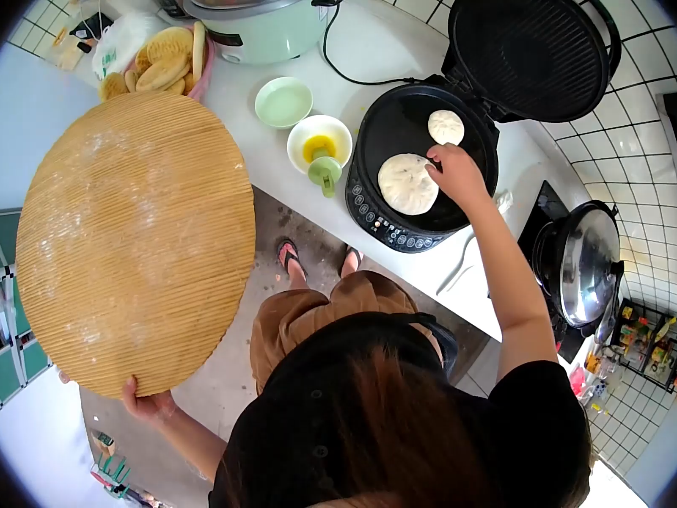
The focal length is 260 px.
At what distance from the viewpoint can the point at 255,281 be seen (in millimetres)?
1268

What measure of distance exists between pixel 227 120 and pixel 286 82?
168 mm

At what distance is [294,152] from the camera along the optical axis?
1.597 ft

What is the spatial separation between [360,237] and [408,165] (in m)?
0.193

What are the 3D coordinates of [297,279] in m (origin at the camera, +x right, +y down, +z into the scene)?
(-0.188, 0.119, 1.190)

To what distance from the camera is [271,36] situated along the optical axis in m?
0.454

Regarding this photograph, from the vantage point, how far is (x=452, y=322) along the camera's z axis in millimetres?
1315

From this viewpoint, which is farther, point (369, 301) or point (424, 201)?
point (424, 201)

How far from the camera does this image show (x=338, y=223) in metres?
0.569

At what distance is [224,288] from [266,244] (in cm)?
98.0

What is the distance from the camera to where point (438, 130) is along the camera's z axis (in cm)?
48.8

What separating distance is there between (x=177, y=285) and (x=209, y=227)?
0.089 meters

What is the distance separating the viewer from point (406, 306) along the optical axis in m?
0.473

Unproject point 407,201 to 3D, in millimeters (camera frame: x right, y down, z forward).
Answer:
(140, -107, 509)

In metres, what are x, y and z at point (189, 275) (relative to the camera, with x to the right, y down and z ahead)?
(-0.197, 0.029, 0.304)

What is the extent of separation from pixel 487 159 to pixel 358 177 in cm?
31.8

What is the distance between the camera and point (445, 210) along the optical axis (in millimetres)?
518

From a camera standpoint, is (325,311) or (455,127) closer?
(325,311)

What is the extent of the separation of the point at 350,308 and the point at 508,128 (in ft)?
2.019

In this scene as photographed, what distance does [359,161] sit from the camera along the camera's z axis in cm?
48.6
